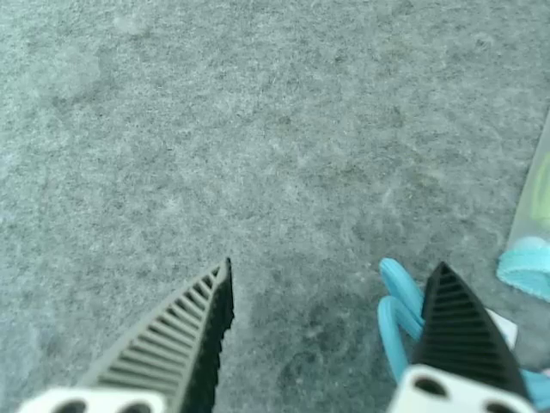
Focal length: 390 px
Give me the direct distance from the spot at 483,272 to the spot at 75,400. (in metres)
Roughly 0.152 metres.

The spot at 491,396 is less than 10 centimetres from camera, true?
Yep

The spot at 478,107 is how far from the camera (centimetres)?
Looks like 19.0 centimetres.

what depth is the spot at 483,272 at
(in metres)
That's 0.160 metres.

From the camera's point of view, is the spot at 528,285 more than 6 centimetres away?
Yep

